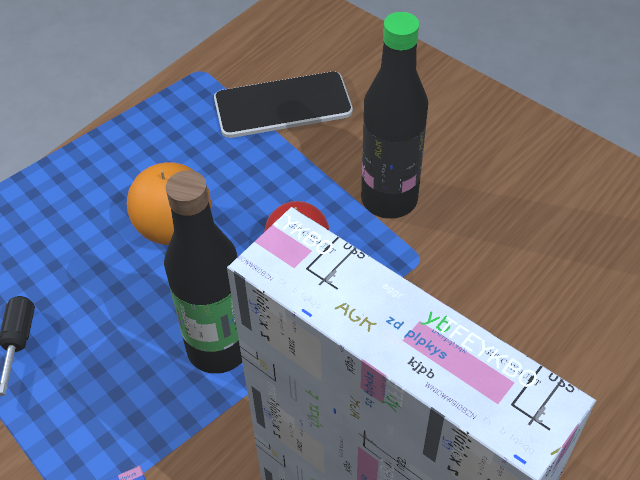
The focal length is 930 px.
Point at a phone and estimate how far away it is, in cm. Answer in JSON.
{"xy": [282, 104], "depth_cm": 105.2}
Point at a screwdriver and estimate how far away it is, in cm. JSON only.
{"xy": [14, 332], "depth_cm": 85.7}
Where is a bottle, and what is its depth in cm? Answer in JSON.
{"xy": [201, 276], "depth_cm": 73.8}
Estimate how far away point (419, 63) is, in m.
1.102
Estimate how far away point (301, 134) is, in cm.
103.5
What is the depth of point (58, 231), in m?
0.958
